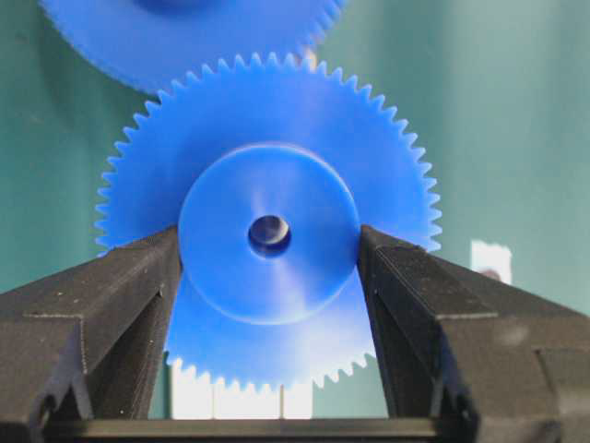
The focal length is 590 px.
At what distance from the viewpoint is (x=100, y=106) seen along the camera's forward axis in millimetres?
253

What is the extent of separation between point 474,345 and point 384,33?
0.596 ft

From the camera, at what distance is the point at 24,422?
2.86 inches

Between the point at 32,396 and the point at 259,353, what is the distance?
0.10 metres

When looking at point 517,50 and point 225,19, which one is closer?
point 225,19

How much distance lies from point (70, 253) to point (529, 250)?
194 mm

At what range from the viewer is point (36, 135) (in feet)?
0.84

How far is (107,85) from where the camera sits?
9.97 inches

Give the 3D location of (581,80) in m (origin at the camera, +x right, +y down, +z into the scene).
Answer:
(0.122, -0.056, 0.239)

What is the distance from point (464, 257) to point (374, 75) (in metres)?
0.08

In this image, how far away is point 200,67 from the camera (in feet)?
0.66

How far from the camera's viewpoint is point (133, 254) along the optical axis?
0.405 feet

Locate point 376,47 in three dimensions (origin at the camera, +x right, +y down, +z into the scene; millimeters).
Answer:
(38, -71, 244)

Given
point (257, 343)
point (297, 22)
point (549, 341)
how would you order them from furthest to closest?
1. point (297, 22)
2. point (257, 343)
3. point (549, 341)

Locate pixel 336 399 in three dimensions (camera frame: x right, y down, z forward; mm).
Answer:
(22, 77, 250)

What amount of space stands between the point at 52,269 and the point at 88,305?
0.18 m

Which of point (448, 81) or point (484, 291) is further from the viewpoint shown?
point (448, 81)

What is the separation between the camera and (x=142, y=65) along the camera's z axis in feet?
0.66

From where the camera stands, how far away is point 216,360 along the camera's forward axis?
17.0 cm

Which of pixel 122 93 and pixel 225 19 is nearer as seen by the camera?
pixel 225 19

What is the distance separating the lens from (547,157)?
0.24 m

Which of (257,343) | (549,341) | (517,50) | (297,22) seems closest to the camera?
(549,341)

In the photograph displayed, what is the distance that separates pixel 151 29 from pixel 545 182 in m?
0.17
